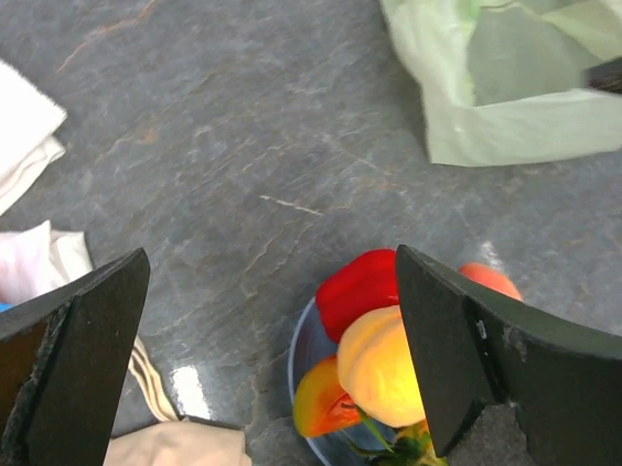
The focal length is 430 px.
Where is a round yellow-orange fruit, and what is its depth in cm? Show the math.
Position in the image: (375, 367)
Opposite edges: (362, 316), (388, 424)
Span in pixels = sqrt((388 - 362)^2 + (424 - 316)^2) = 111 px
True span: about 7.2 cm
Distance from the camera = focal length * true span / span in pixels = 430 * 7.2 / 111 = 27.9 cm
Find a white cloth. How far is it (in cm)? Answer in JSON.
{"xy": [22, 266], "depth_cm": 36.7}
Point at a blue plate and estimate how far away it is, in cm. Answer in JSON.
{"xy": [311, 345], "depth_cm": 38.9}
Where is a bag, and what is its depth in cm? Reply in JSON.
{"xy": [501, 21], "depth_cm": 52.9}
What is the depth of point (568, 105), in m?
0.333
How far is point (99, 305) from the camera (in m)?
0.108
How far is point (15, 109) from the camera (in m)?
0.399
